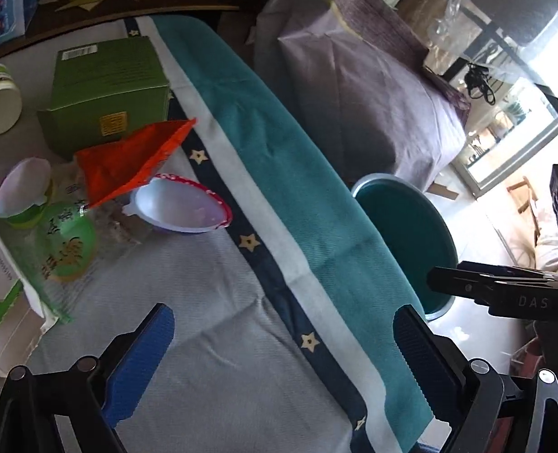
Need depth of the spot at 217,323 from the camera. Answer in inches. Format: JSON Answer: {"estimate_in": 7.0}
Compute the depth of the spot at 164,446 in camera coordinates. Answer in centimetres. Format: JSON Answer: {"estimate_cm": 12.4}
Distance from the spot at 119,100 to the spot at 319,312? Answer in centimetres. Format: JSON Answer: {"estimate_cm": 22.7}
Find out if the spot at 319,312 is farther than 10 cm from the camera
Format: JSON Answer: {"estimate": true}
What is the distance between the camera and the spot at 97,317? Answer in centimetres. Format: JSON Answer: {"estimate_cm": 14.7}
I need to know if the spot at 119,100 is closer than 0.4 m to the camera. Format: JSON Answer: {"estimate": true}
